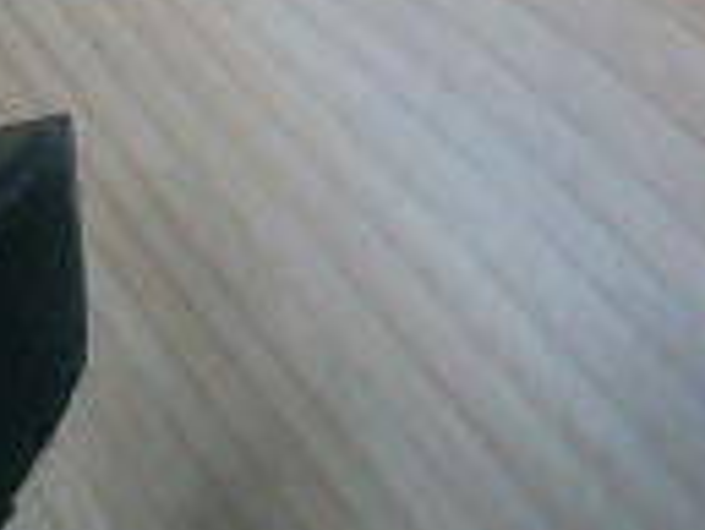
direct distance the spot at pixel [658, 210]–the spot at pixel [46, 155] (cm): 7.2
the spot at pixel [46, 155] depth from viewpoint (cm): 9.0
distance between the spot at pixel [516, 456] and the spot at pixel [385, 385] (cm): 1.5
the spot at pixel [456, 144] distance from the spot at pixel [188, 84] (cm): 3.4
